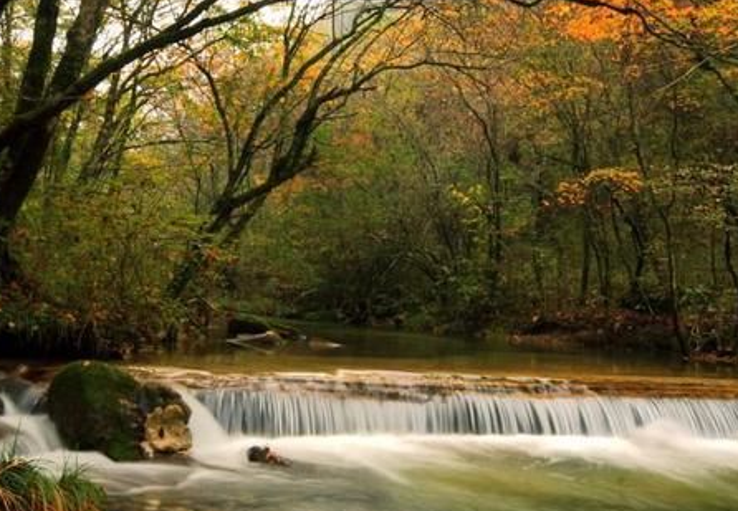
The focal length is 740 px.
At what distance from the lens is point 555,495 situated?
7873mm

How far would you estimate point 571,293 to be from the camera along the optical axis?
1001 inches

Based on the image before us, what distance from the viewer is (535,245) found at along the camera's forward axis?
26.7 m

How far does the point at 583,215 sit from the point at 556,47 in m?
6.10

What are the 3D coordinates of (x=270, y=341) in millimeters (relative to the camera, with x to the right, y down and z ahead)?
(-2451, 2146, 18433)

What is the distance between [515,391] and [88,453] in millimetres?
6232

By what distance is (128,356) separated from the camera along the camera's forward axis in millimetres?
12930

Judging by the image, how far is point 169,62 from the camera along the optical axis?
60.7 feet

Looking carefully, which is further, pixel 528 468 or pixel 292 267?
pixel 292 267

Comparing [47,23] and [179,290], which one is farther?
[179,290]

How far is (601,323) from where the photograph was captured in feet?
75.4

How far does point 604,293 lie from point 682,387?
1230 centimetres

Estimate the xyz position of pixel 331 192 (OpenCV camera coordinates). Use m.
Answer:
(-1.58, -2.66, 31.52)

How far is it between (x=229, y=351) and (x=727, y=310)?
497 inches

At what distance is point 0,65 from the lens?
537 inches

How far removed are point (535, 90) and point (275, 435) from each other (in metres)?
15.6

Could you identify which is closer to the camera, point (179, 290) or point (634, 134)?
point (179, 290)

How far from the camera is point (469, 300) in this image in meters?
26.2

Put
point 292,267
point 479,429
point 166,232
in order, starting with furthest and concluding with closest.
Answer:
point 292,267
point 166,232
point 479,429

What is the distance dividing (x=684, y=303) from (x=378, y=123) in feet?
43.8

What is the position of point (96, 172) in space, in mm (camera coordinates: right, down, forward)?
(-5720, -1736, 15626)

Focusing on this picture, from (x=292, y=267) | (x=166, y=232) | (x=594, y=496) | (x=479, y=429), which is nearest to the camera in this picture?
(x=594, y=496)

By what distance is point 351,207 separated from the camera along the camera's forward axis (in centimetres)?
3073
